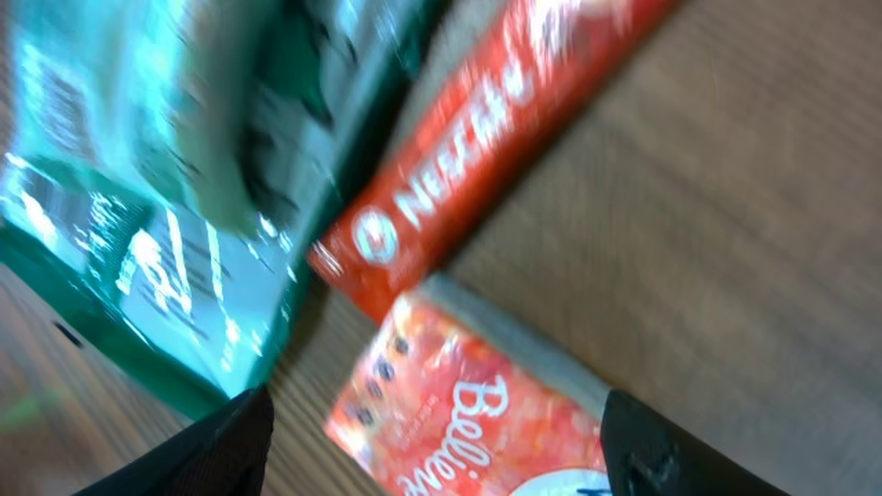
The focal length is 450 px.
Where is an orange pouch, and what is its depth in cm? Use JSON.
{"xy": [558, 42], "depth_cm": 10.1}
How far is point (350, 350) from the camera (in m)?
0.148
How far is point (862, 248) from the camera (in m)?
0.094
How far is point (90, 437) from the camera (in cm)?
21.4
